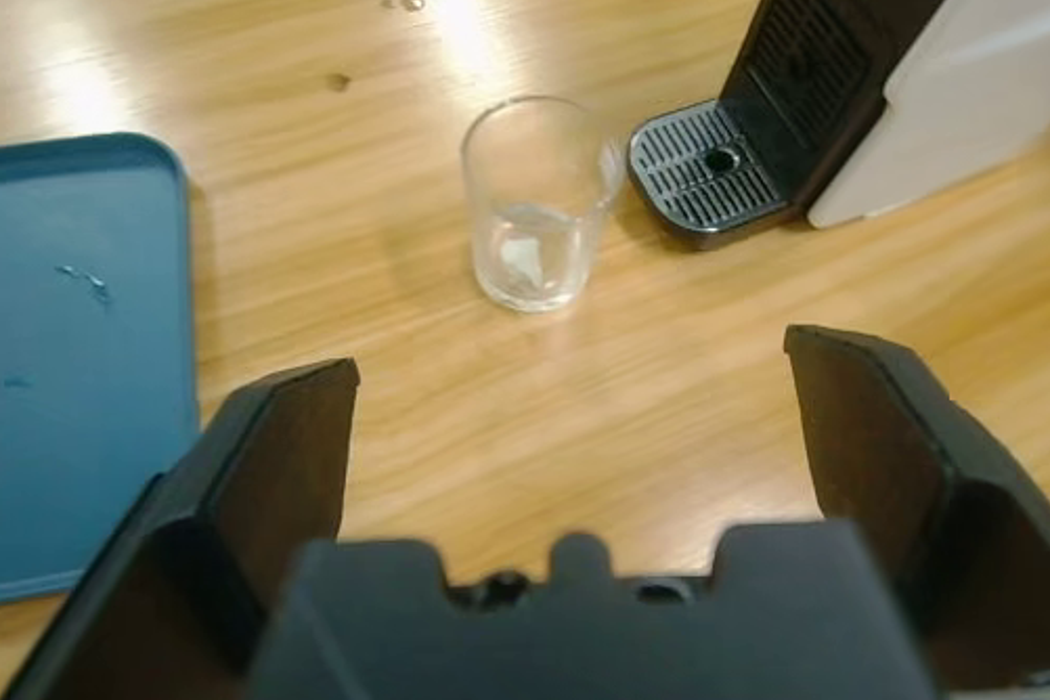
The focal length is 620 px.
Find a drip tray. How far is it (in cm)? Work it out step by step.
Location: (698, 172)
Edges: (660, 115), (736, 231)
Apparent size = √((736 − 660)² + (231 − 115)²) = 139 px
Real size ≈ 8.5 cm
Distance from the camera = focal length × real size ÷ apparent size = 620 × 8.5 ÷ 139 = 37.9 cm
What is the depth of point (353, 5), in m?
0.401
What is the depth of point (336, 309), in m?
0.328
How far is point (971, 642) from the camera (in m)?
0.078
